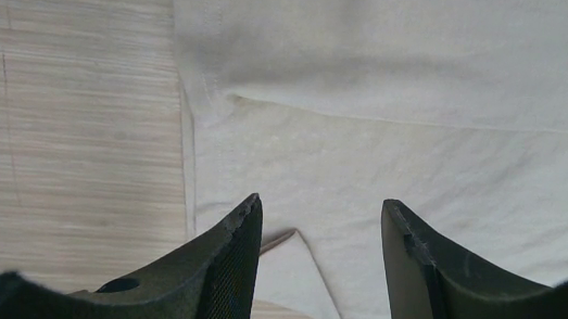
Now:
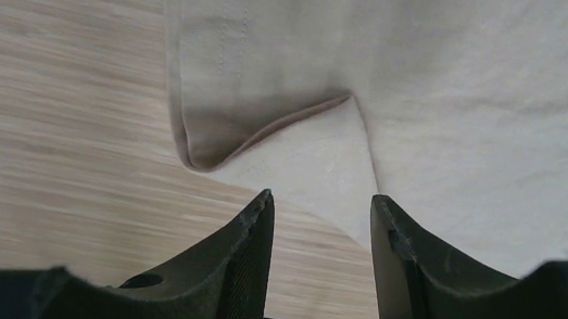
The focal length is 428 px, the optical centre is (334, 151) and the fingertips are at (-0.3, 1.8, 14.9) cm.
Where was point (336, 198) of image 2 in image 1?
[299, 294]
